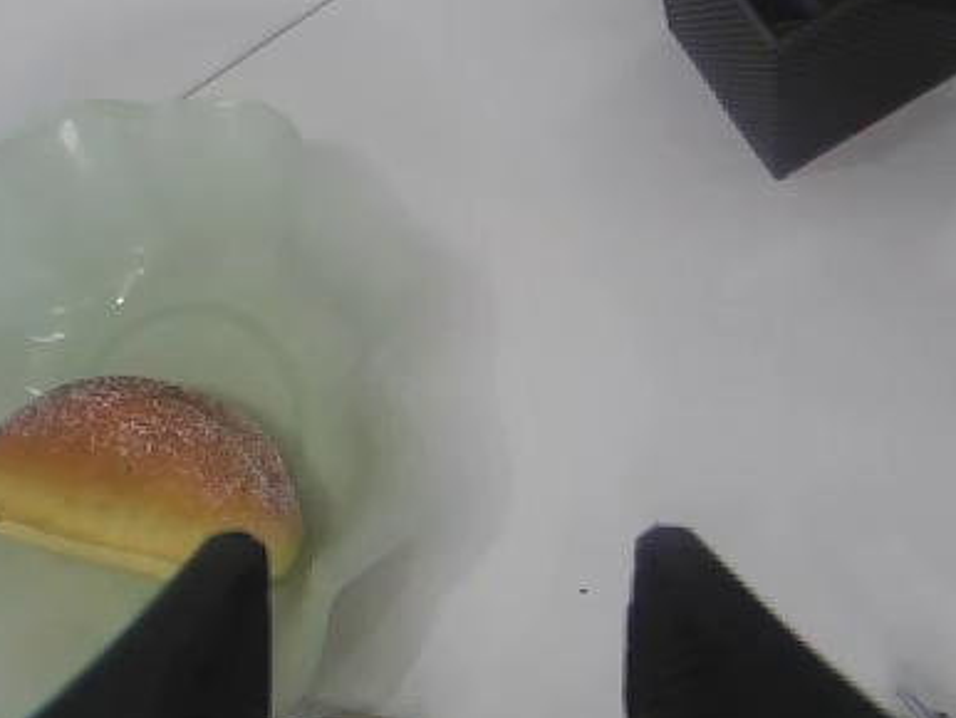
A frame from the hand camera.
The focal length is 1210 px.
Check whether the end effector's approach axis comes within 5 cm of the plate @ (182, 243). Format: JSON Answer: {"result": false}
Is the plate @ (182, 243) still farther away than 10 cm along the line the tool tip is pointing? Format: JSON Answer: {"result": true}
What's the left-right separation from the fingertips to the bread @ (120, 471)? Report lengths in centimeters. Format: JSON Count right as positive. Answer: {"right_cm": -9.7}
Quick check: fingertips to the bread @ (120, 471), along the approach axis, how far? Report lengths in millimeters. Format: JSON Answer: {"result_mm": 229}
